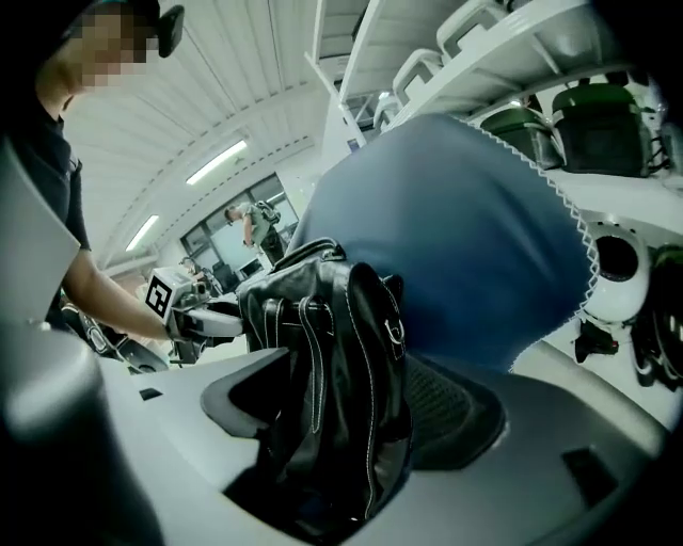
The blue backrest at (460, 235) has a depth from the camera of 0.146m.
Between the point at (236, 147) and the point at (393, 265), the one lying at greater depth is the point at (236, 147).
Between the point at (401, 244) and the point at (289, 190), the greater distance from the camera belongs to the point at (289, 190).
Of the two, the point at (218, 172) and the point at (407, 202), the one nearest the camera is the point at (407, 202).
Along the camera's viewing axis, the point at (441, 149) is 0.145m out.
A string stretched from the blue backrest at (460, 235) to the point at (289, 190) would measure 4.455m.
